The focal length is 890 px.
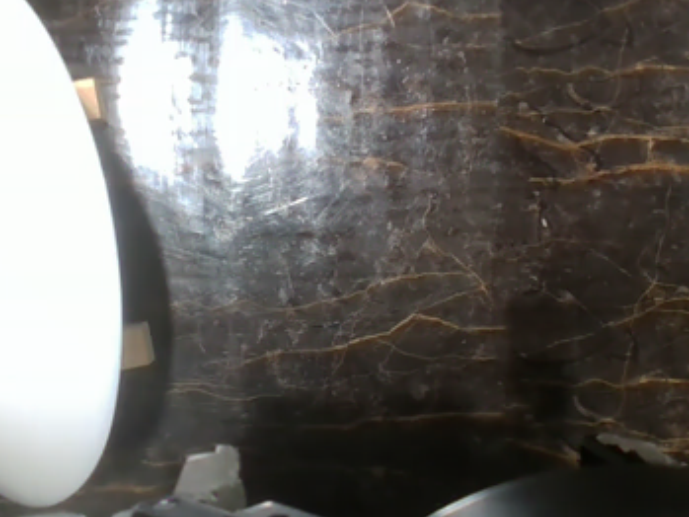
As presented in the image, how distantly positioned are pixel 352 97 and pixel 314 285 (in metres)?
0.090

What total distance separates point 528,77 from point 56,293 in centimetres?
26.3

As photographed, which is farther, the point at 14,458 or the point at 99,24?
the point at 99,24

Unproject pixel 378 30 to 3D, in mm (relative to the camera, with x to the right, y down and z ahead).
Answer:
(16, -107, 424)

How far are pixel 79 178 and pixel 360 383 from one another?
21.3 centimetres

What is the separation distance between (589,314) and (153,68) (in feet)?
0.776

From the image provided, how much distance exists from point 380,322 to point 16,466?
0.624ft

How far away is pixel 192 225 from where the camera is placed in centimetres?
41.8

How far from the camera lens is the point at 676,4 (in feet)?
1.434

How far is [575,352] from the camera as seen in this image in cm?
43.8

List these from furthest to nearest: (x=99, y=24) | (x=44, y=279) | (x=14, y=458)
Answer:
(x=99, y=24)
(x=14, y=458)
(x=44, y=279)

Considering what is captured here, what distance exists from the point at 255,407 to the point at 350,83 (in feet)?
0.525

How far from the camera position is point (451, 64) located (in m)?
0.428

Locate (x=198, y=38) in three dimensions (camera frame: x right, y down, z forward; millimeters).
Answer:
(-69, -104, 416)

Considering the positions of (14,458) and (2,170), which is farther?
(14,458)

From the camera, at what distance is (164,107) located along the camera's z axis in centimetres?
41.5

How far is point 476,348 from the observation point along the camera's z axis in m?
0.433

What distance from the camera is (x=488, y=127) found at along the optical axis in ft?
1.412

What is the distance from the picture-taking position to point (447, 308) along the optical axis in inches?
16.98

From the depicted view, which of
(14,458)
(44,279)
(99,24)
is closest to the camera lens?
(44,279)

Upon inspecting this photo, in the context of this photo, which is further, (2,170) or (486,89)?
(486,89)

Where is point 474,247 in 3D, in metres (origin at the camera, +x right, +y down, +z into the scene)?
(0.061, -0.005, 0.432)

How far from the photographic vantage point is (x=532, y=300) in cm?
43.5
